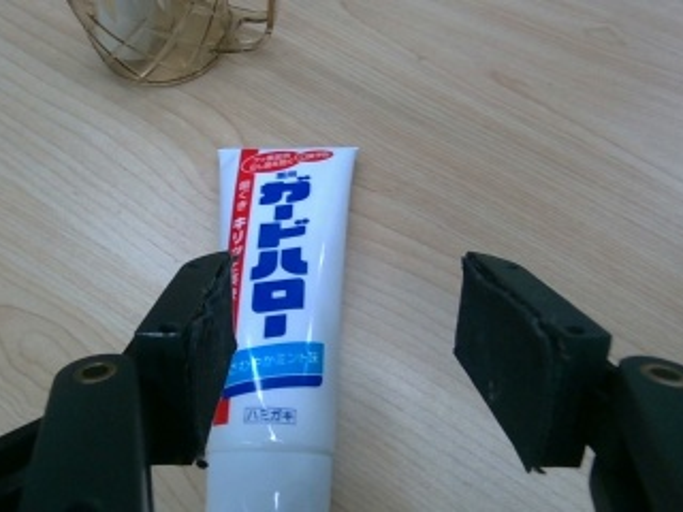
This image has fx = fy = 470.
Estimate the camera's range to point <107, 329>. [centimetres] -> 17.7
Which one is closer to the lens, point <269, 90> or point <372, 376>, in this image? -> point <372, 376>
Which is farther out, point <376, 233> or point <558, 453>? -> point <376, 233>
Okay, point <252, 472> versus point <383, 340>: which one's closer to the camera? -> point <252, 472>
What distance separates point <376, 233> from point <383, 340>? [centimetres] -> 4.6
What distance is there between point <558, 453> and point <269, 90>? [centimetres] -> 20.5
